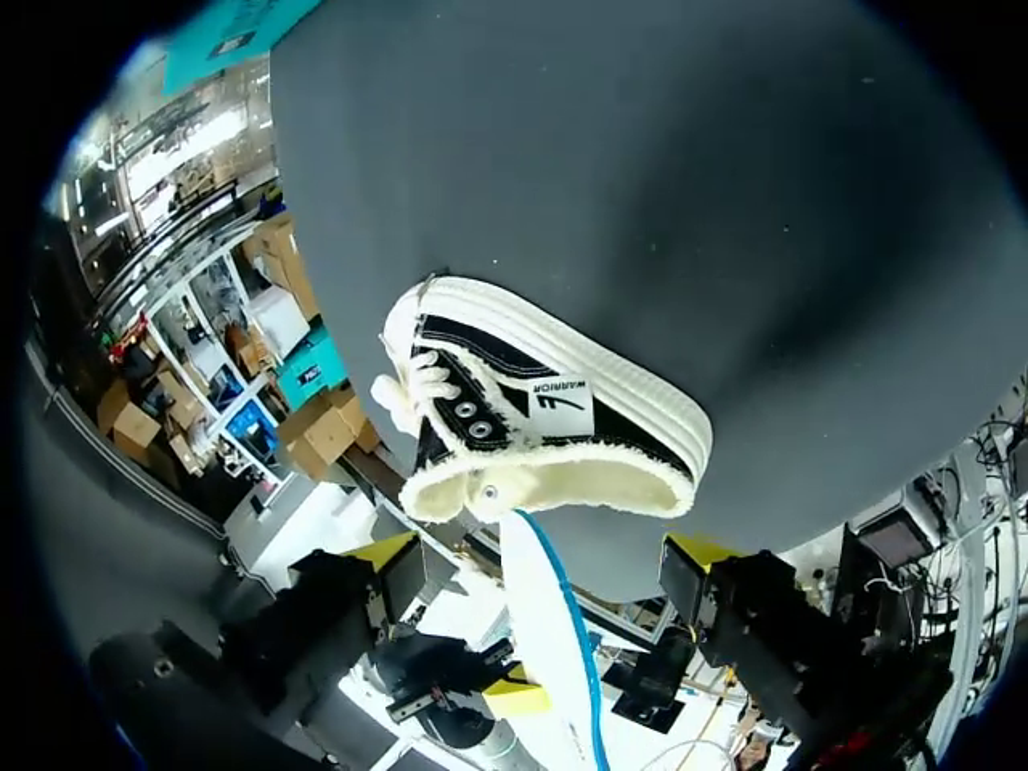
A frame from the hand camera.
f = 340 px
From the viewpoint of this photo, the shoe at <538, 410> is 18 cm away.
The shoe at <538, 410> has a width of 13 cm.
